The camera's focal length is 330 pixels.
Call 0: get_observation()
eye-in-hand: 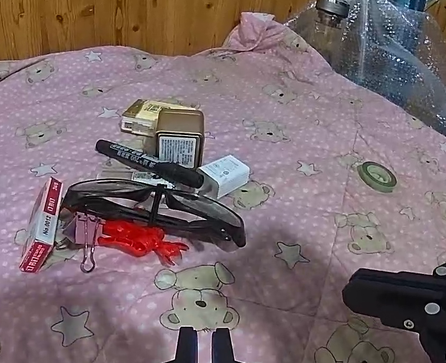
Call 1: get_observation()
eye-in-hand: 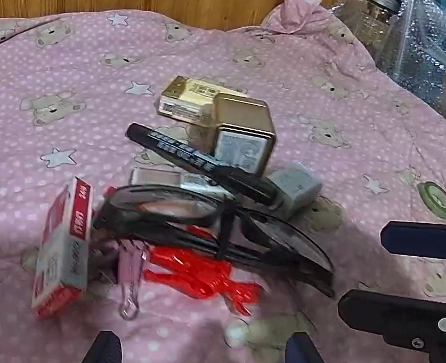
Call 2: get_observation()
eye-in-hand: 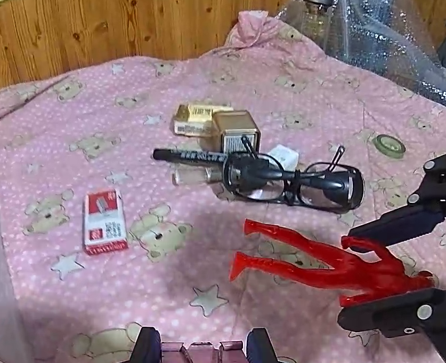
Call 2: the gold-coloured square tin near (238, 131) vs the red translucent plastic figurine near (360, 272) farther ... The gold-coloured square tin.
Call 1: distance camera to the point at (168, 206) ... 16.6 cm.
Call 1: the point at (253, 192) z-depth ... 22.4 cm.
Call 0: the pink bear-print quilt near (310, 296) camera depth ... 22.8 cm.
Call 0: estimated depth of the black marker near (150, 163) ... 30.2 cm.
